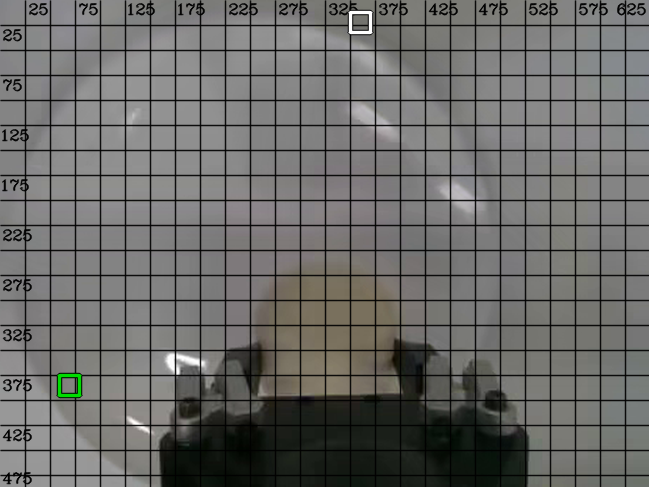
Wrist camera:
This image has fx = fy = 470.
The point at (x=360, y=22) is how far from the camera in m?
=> 0.352 m
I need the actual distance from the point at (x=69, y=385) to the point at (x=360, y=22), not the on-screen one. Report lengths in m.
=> 0.326 m
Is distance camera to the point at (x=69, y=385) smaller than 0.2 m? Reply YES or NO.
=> NO
